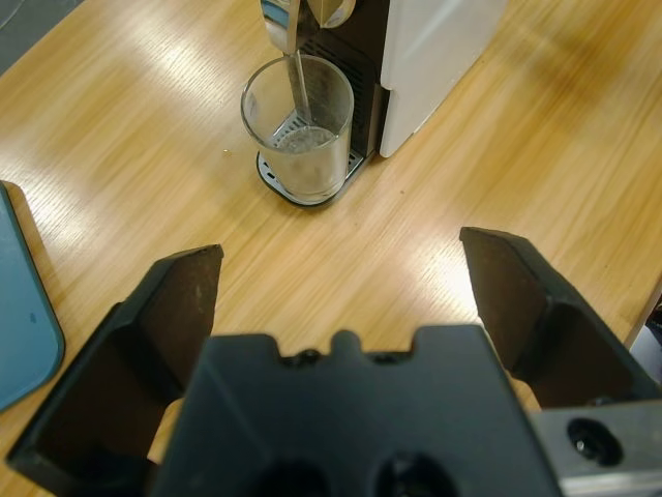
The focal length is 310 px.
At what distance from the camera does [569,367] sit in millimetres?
73

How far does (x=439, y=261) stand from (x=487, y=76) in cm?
21.1

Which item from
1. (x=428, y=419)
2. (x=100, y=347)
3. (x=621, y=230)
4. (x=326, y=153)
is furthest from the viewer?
(x=621, y=230)

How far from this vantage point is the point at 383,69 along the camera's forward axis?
183 mm

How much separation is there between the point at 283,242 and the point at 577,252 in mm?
276

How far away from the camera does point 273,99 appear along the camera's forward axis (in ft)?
0.765

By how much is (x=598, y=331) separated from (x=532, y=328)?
0.015 m

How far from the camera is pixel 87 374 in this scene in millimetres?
62

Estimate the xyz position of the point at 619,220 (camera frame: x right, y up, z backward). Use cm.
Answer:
(27.0, 4.6, -29.0)

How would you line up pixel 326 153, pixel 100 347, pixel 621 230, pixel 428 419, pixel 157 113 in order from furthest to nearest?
pixel 157 113
pixel 621 230
pixel 326 153
pixel 100 347
pixel 428 419

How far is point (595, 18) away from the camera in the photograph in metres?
0.338

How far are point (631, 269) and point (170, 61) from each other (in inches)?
20.14

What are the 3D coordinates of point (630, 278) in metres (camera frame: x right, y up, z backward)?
(0.271, -0.009, -0.280)

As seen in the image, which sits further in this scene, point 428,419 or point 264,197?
point 264,197

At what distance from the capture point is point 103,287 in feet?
0.934

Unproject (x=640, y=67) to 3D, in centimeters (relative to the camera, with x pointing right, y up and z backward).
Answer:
(33.7, 22.3, -32.4)

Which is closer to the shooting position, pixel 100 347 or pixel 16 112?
pixel 100 347

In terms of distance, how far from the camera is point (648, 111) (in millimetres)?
313

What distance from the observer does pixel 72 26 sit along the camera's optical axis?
343mm

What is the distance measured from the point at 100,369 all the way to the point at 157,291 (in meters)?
0.022

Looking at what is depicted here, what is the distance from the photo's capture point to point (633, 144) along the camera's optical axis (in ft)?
1.002

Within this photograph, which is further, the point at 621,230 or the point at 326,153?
the point at 621,230

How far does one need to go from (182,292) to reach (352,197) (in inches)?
9.04
